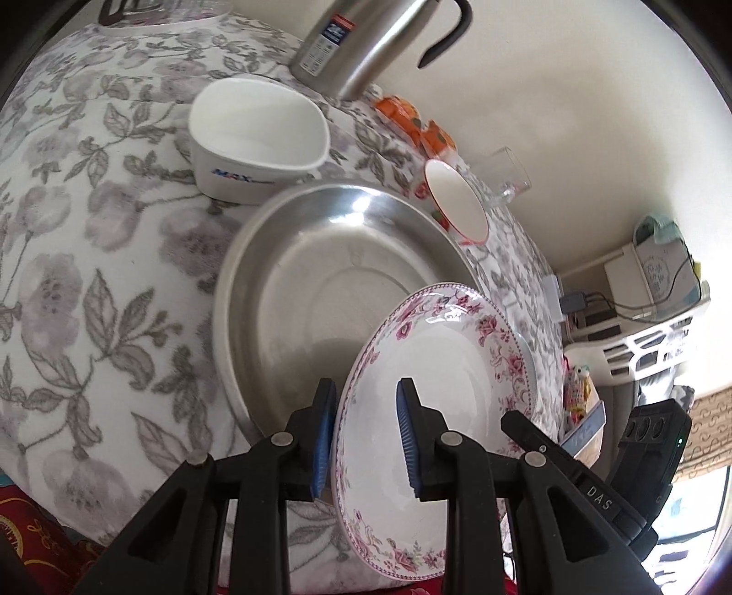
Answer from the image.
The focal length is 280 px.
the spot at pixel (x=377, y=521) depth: 0.12 m
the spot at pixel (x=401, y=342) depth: 0.15 m
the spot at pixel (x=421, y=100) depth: 0.43 m
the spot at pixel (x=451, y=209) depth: 0.32 m
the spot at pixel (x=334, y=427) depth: 0.10 m
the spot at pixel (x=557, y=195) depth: 0.52 m
